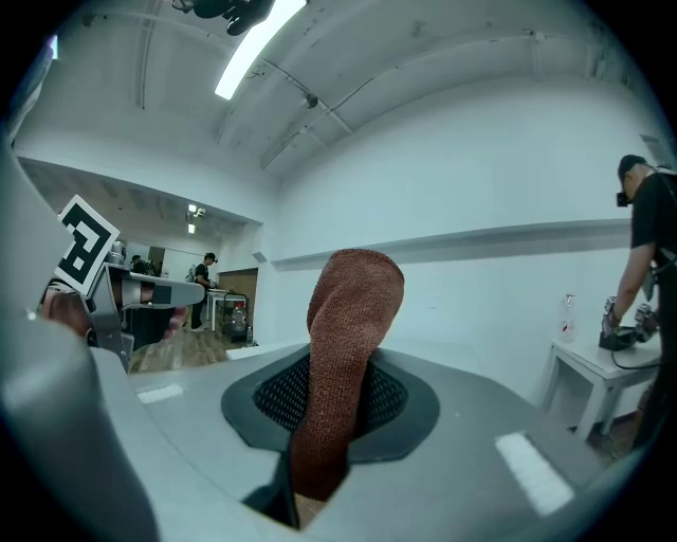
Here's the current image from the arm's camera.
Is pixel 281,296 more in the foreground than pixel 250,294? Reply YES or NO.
YES.
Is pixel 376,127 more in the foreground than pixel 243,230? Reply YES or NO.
YES.
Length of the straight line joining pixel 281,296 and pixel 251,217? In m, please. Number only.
1.29
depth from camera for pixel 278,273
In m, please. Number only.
2.37
